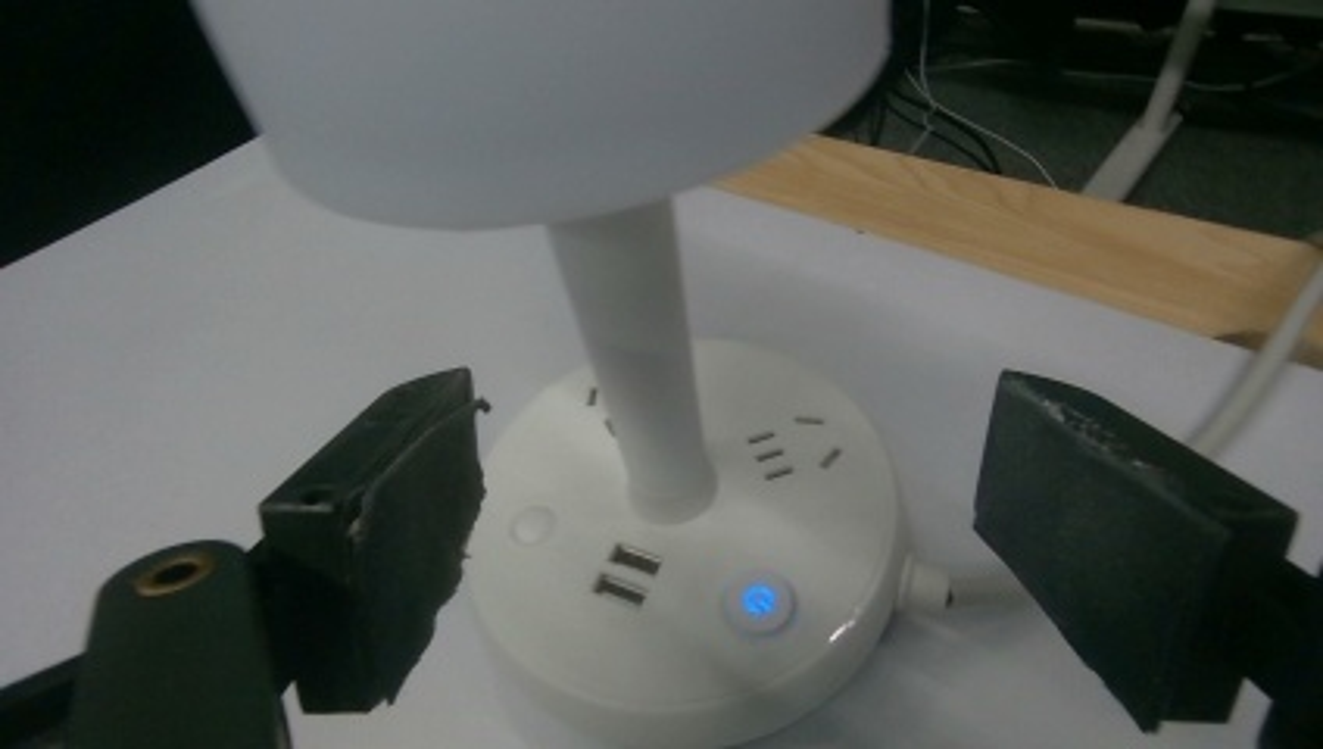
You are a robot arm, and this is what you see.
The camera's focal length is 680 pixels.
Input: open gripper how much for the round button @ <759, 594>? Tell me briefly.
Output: Somewhere near 1.6 centimetres.
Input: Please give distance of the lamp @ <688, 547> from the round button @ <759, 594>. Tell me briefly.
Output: Just about 2.1 centimetres.
